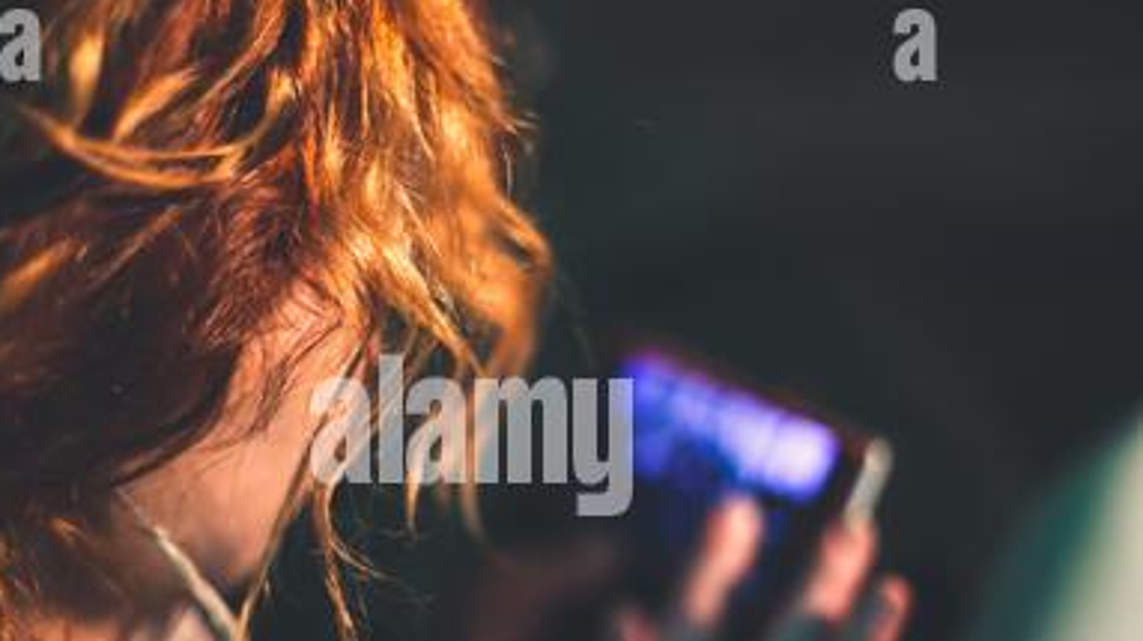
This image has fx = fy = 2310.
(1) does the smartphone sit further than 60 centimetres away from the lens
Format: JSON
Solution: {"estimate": true}
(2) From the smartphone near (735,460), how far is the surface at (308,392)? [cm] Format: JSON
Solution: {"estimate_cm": 21.8}
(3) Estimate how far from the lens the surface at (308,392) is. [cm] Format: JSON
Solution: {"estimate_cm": 82.0}
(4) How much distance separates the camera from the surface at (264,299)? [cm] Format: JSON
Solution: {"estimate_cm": 80.1}
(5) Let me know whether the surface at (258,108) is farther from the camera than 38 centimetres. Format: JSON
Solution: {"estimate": true}
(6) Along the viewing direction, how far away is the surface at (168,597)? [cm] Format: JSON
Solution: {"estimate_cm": 84.6}
